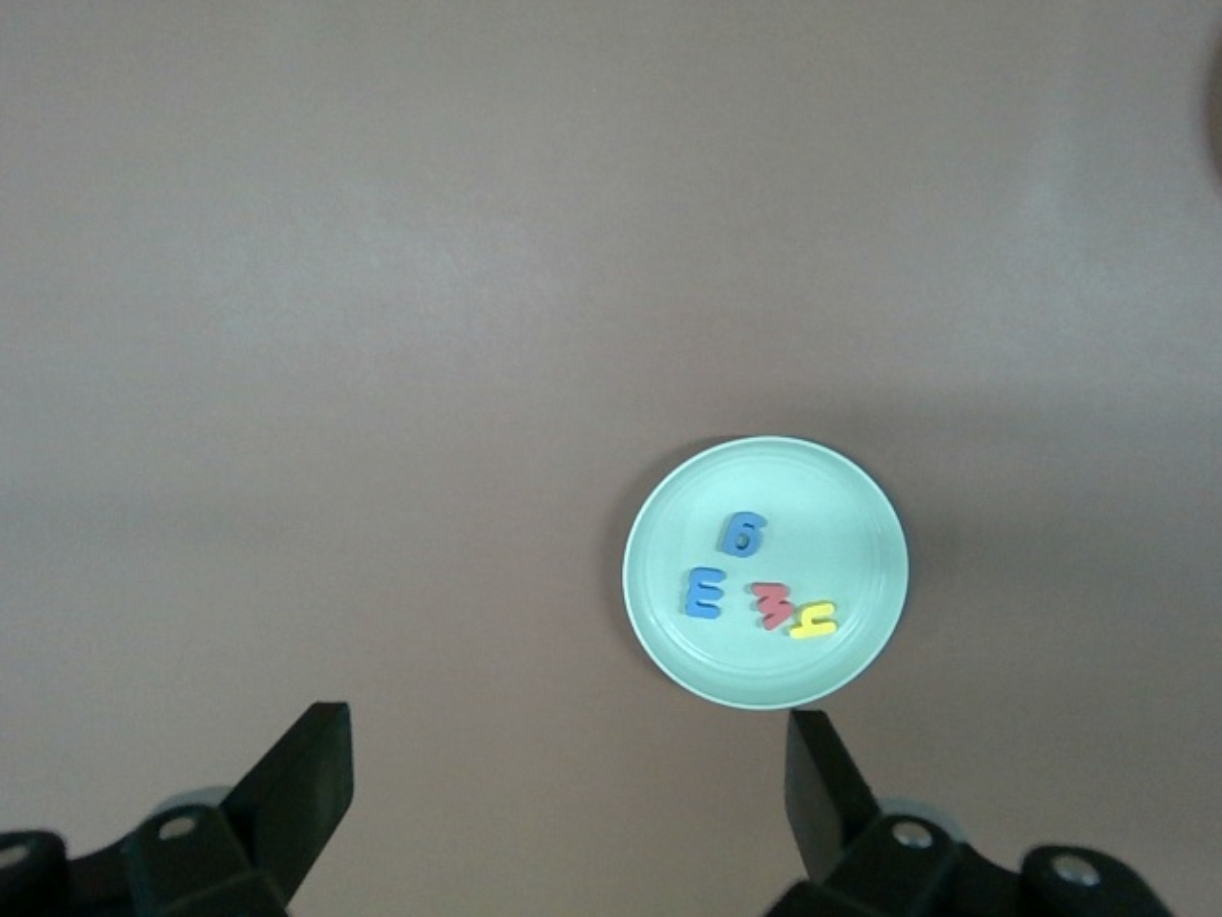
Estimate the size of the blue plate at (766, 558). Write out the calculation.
Real span ~ 20.0 cm
Opposite edges: (623, 573), (907, 573)
Span in pixels = 907 - 623 = 284 px
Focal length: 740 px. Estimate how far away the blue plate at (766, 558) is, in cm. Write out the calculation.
Distance from the camera = focal length * real span / span in pixels = 740 * 20.0 / 284 = 52.1 cm
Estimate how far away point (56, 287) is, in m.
0.525
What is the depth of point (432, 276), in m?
0.517
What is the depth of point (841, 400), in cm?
52.5
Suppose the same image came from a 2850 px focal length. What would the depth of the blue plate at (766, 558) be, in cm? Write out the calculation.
Distance from the camera = focal length * real span / span in pixels = 2850 * 20.0 / 284 = 200.7 cm
